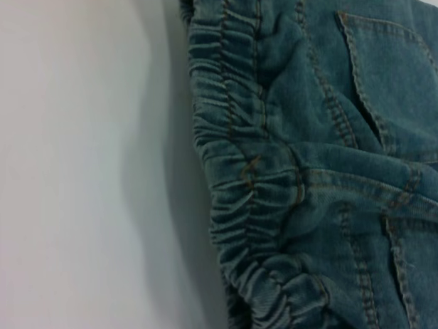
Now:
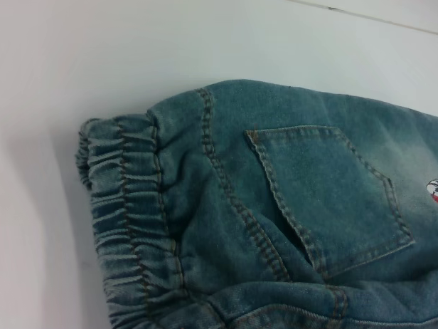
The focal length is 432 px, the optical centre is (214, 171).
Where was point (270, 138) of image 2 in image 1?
[358, 25]
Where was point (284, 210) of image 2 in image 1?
[362, 95]
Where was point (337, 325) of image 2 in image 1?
[407, 199]
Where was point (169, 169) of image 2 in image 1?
[268, 19]
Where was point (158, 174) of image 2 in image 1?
[257, 20]
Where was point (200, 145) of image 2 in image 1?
[294, 11]
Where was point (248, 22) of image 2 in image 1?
out of view
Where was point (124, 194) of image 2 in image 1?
[222, 29]
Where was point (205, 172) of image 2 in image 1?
[299, 35]
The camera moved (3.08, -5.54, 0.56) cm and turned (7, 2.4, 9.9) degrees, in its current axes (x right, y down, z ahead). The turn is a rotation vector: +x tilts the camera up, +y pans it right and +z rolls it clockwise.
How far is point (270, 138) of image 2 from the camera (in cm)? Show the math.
Match in image 1: (358, 25)
Lens distortion: small
With the camera's turn undone = (358, 25) rotated by (-7, -2.4, -9.9) degrees = (312, 63)
Disparity in y = 63 - 138 = -75 px
Pixels from centre = 63 - 171 = -108 px
Depth = (focal length · move down - pixels from centre · move ahead) / disparity = (432 · (-5.54) - (-108) · 0.56) / (-75) = (-2393.28 - (-60.48)) / (-75) = -2332.8 / (-75) = 31.1 cm
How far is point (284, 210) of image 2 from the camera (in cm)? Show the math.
Match in image 1: (362, 95)
Lens distortion: small
With the camera's turn undone = (362, 95) rotated by (-7, -2.4, -9.9) degrees = (330, 127)
Disparity in y = 127 - 210 = -83 px
Pixels from centre = 127 - 171 = -44 px
Depth = (focal length · move down - pixels from centre · move ahead) / disparity = (432 · (-5.54) - (-44) · 0.56) / (-83) = (-2393.28 - (-24.64)) / (-83) = -2368.64 / (-83) = 28.5 cm
